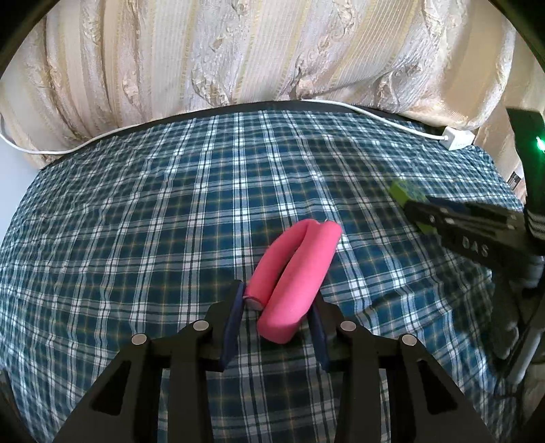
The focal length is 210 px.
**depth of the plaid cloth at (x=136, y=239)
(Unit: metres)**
About 0.153 metres.

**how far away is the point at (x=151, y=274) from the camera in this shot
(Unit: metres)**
Roughly 0.135 metres.

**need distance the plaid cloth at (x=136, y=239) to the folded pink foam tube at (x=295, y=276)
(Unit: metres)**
~0.140 metres

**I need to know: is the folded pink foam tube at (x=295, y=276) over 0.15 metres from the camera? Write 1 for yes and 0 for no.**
0

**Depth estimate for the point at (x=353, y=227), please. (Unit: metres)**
Somewhere near 0.165 metres.

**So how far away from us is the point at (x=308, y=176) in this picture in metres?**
It's about 0.200 metres away.

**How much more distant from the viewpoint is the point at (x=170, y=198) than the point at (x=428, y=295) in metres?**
Estimated 0.055 metres.

